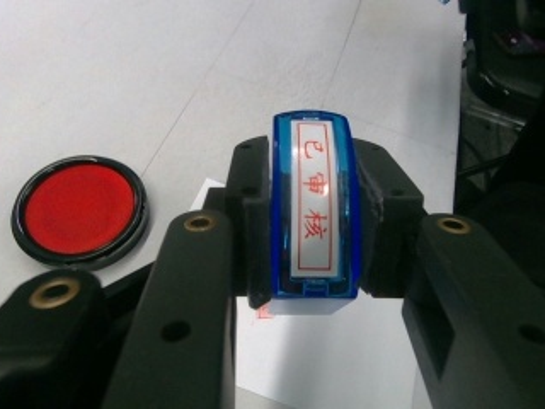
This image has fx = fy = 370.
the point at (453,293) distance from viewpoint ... 0.061 m
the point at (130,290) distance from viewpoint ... 0.074 m
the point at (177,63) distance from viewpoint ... 0.286 m
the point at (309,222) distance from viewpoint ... 0.083 m
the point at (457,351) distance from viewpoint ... 0.060 m
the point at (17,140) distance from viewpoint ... 0.235 m
